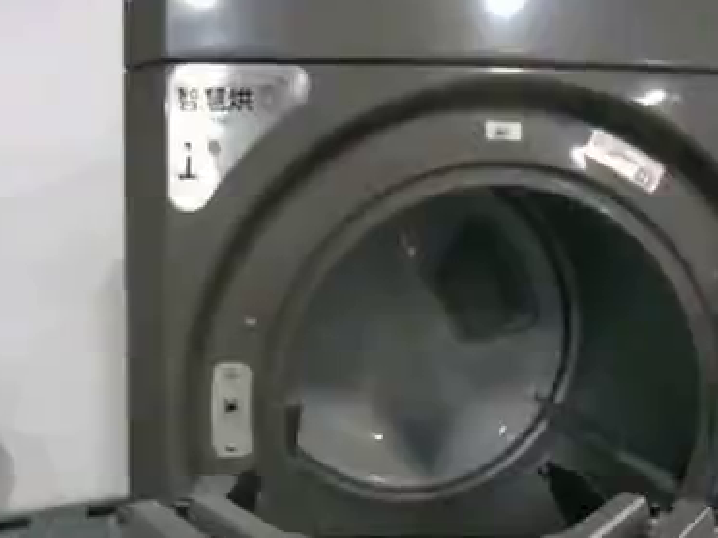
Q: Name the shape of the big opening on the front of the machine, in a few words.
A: Round
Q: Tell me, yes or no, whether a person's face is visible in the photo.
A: No
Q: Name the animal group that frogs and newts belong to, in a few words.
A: Amphibians
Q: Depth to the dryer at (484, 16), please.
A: 238 millimetres
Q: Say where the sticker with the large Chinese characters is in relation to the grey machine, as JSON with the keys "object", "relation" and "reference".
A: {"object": "sticker with Chinese characters", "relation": "on", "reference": "grey machine"}
